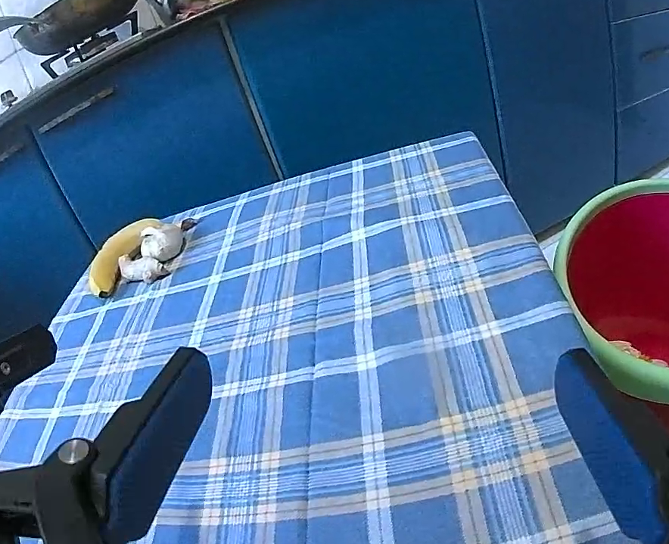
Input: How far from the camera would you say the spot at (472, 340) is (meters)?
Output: roughly 0.300m
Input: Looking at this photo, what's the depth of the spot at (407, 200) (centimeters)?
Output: roughly 46.2cm
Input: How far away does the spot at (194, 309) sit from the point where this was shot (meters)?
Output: roughly 0.441m
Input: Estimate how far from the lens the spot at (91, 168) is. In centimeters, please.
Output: roughly 72.0cm
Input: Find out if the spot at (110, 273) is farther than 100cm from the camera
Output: no
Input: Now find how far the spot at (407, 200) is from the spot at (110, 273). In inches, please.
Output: roughly 14.3in
